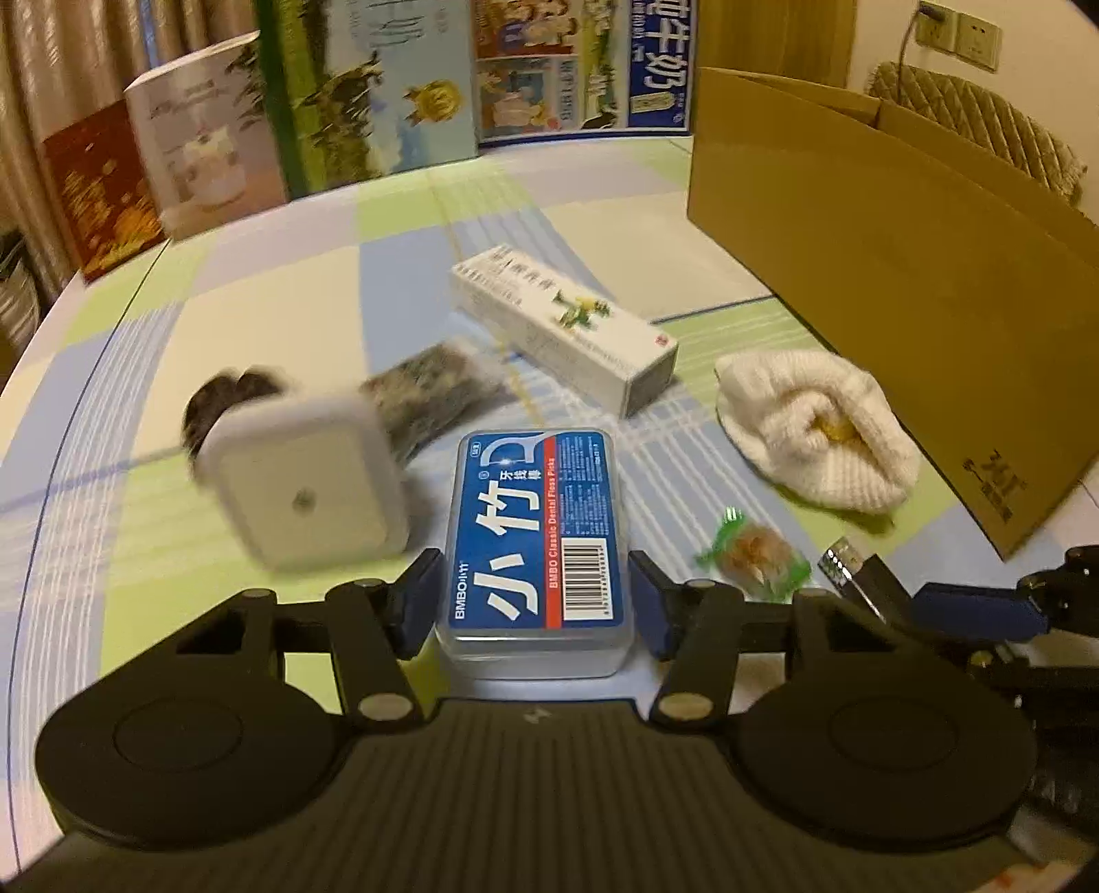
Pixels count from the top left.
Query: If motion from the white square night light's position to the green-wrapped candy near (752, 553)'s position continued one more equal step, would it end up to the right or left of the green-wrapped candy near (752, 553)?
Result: Right.
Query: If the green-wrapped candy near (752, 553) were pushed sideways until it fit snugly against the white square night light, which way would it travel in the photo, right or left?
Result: Left.
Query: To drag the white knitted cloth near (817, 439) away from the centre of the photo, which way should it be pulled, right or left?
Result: Right.
